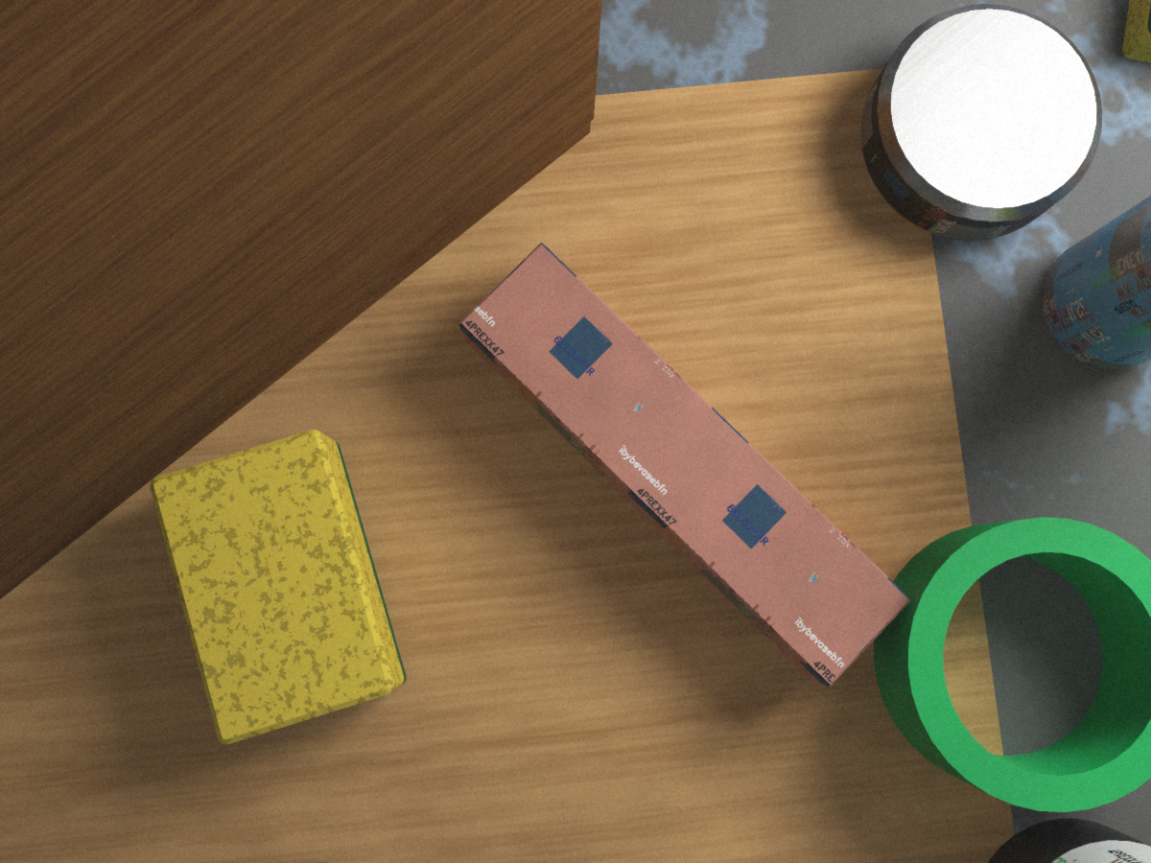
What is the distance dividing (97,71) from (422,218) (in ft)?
0.691

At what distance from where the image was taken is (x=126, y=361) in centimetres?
36.5

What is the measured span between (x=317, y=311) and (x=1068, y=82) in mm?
291

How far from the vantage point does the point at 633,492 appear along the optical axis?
0.444 m

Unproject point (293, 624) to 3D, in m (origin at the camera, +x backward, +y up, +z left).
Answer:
(-0.437, -0.068, 0.099)

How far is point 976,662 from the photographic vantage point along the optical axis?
0.477m

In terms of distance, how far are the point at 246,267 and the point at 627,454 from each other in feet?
0.494

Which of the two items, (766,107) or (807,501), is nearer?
(807,501)

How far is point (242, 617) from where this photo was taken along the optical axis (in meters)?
0.437

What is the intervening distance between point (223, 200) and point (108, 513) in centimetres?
20.4

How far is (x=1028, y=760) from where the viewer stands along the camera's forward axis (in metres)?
0.458

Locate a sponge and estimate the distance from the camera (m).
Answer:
(277, 585), 0.438 m

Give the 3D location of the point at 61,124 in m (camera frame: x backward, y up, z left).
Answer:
(-0.242, 0.060, 0.100)

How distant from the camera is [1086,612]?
480 millimetres

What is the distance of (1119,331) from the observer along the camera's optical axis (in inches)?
17.41

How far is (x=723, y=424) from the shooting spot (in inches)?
17.60

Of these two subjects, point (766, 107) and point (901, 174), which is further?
point (766, 107)
